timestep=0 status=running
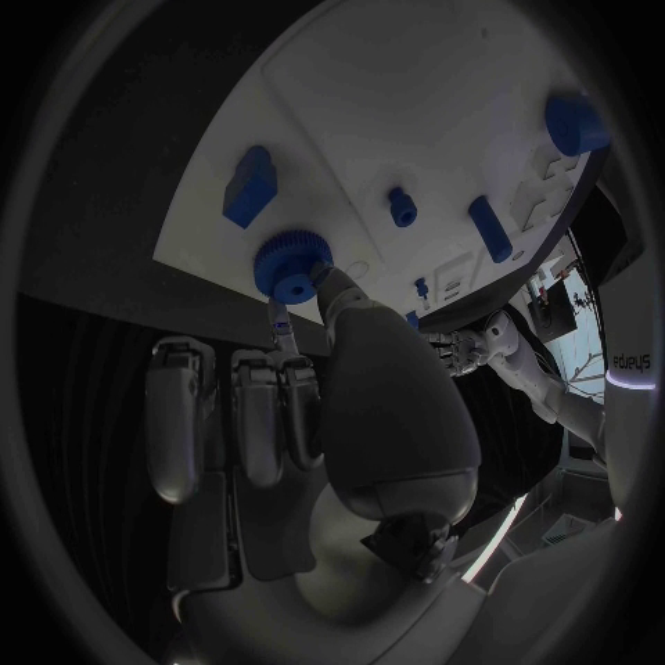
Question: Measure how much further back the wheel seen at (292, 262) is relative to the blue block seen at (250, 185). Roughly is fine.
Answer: 62 mm

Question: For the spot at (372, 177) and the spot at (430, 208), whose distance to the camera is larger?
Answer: the spot at (430, 208)

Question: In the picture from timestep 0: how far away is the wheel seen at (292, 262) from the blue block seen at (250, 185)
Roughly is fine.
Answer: 62 mm

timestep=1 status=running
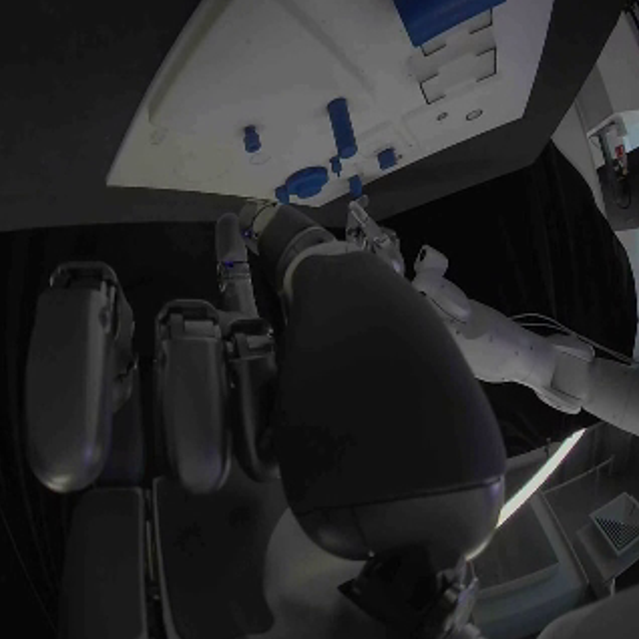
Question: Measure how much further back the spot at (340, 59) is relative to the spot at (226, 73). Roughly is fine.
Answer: 21 mm

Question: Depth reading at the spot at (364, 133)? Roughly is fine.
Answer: 274 mm

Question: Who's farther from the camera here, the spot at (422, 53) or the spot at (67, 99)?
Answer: the spot at (422, 53)

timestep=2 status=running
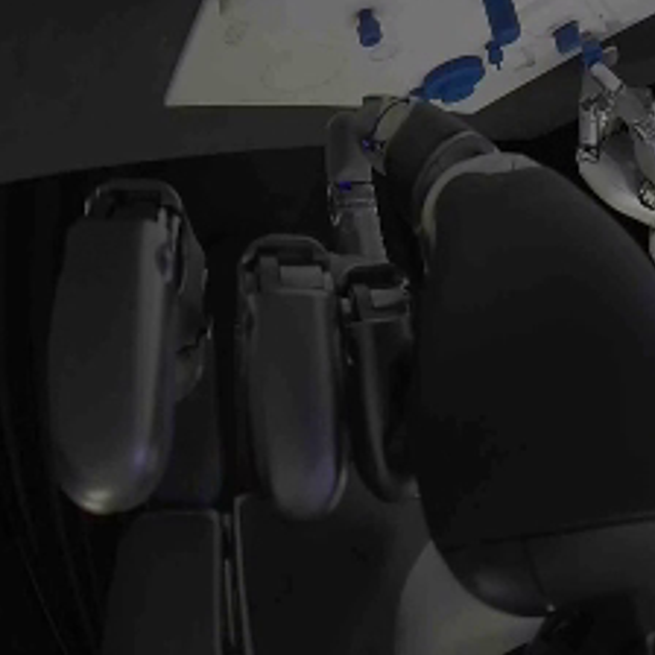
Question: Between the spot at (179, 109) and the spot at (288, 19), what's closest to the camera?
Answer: the spot at (288, 19)

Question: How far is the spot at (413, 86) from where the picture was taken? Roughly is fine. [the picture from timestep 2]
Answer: 334 mm

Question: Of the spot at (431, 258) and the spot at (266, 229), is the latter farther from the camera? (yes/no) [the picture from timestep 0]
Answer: no

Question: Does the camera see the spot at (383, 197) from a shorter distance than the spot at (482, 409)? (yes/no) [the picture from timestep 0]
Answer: yes

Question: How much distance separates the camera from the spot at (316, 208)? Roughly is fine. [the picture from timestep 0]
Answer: 103 mm

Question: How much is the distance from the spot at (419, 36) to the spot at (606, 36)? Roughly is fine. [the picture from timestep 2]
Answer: 248 mm

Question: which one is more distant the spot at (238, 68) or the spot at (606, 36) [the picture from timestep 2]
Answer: the spot at (606, 36)

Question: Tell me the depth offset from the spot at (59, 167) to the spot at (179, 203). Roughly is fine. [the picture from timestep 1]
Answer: 163 mm

